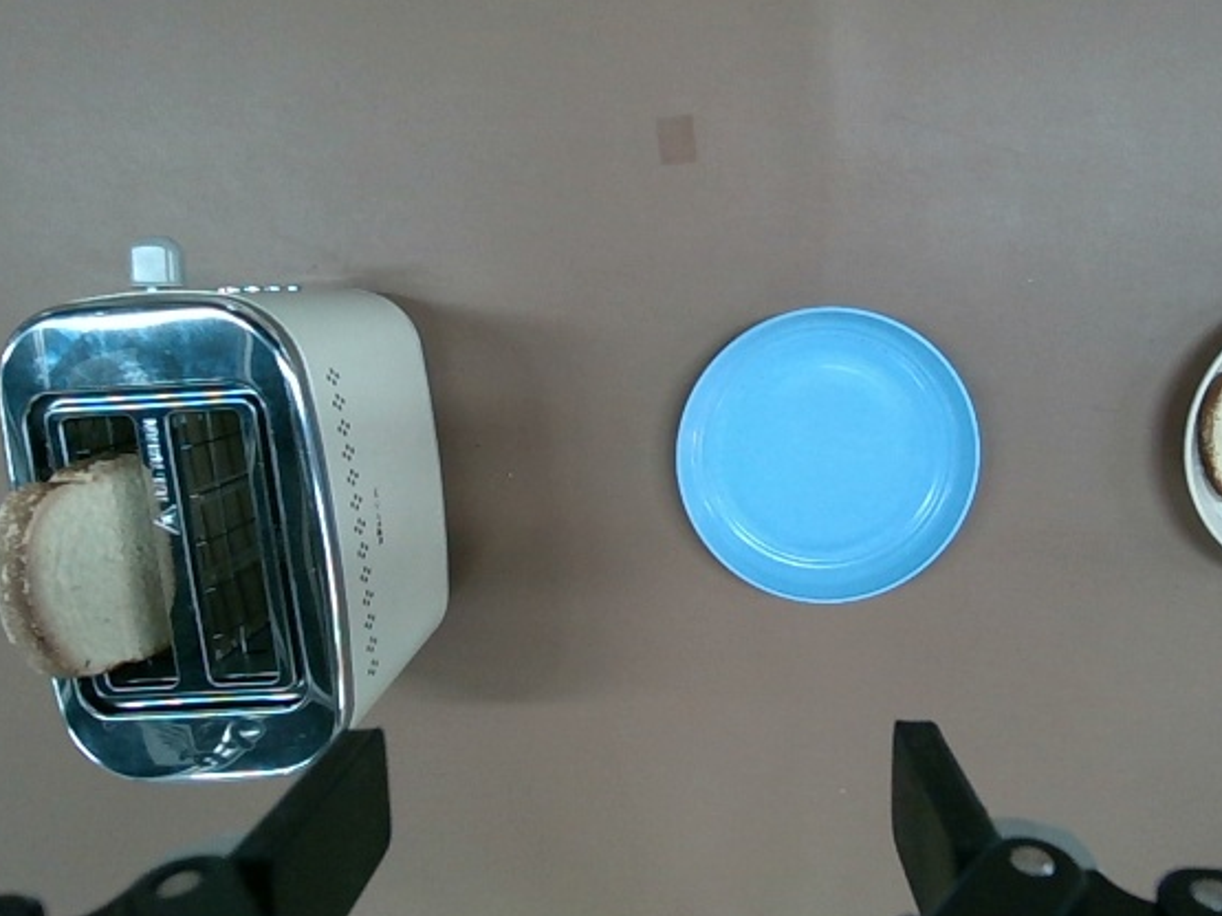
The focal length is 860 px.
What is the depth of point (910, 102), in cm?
54.2
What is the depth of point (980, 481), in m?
0.581
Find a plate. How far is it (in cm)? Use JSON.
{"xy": [828, 456], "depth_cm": 57.5}
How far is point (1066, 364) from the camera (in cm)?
56.7
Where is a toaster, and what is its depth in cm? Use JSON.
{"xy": [276, 412], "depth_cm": 40.1}
